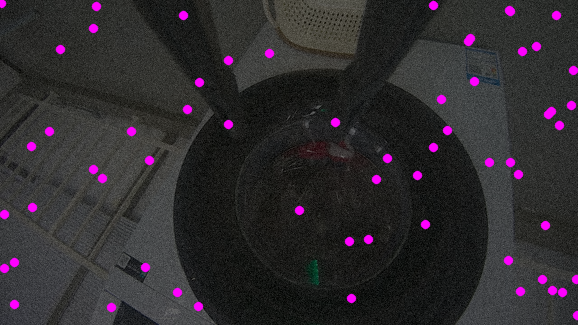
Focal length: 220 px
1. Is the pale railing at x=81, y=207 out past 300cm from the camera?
no
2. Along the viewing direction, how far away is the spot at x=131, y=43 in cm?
about 102.6cm
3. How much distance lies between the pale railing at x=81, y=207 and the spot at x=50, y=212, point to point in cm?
about 21.2cm
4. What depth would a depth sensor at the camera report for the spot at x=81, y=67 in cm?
about 140.3cm
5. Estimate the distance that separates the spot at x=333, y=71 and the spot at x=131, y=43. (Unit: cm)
about 107.5cm
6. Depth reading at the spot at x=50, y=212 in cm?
about 136.9cm
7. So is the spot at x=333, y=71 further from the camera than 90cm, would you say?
no
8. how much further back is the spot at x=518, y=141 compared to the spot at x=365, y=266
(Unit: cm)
about 40.4cm
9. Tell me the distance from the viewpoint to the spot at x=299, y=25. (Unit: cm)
about 55.8cm
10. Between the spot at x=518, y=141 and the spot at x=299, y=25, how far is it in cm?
about 86.3cm
